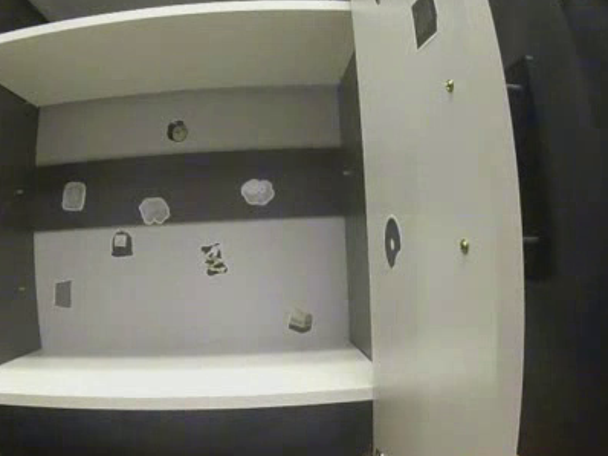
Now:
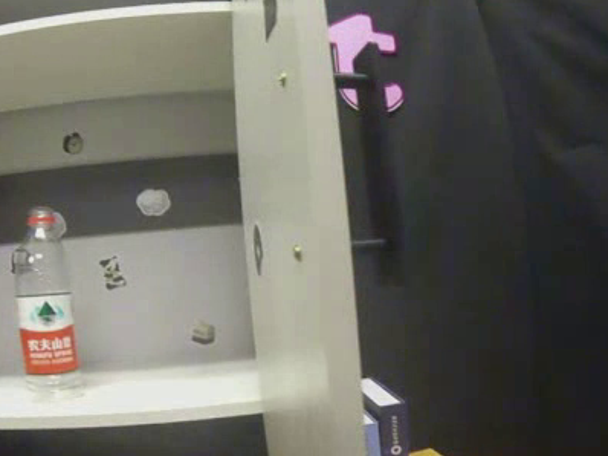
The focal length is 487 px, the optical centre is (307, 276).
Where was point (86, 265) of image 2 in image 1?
[187, 251]
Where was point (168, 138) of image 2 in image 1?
[273, 130]
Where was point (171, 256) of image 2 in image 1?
[273, 245]
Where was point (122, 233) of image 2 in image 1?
[225, 221]
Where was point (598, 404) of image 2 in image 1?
out of view
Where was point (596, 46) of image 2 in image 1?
out of view
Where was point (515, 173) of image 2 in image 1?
[599, 177]
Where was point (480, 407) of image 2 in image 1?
[553, 408]
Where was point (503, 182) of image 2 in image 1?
[588, 186]
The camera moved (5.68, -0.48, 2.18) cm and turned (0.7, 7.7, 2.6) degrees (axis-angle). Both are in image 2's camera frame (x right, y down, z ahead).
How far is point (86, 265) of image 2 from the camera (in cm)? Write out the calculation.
Same point in image 1: (187, 251)
Lens distortion: too large to triangulate
Depth by eye ≈ 76.2 cm
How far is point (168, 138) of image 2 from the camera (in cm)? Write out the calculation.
Same point in image 1: (273, 130)
Lens distortion: too large to triangulate
Depth by eye ≈ 78.2 cm
